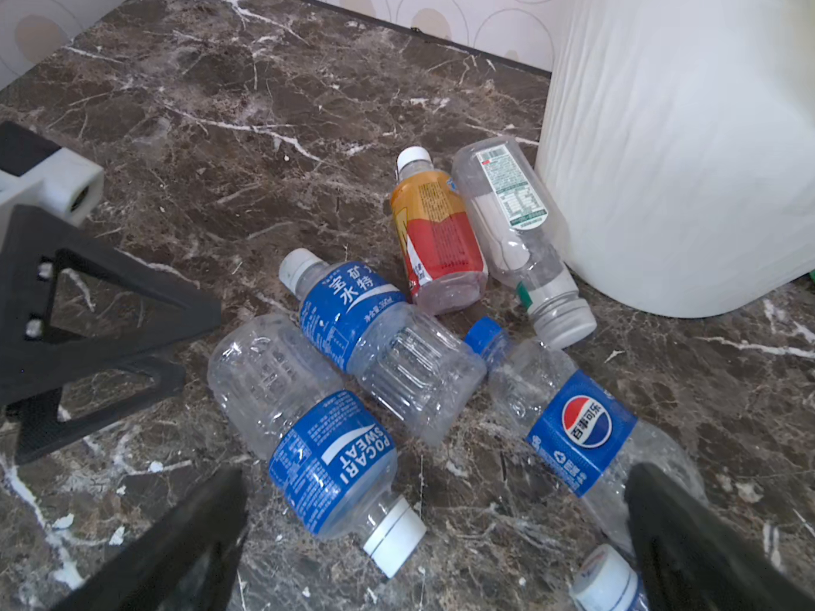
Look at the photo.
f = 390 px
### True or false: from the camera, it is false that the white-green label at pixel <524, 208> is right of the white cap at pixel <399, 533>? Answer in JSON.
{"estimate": "false"}

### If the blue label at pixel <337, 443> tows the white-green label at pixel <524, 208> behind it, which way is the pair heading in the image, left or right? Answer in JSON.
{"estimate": "left"}

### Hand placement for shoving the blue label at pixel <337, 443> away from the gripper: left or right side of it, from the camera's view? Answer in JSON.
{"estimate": "right"}

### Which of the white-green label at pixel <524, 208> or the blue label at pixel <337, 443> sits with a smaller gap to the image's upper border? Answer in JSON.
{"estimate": "the white-green label"}

